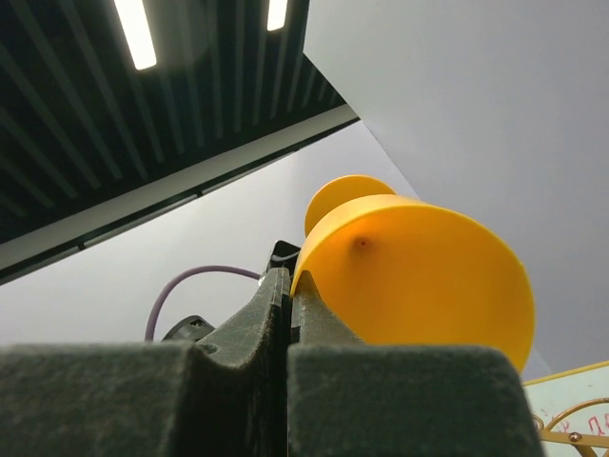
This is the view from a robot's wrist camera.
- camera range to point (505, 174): 0.68 m
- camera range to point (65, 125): 1.89 m
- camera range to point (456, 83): 0.66 m
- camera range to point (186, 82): 2.04 m
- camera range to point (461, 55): 0.62 m
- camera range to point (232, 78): 2.21 m
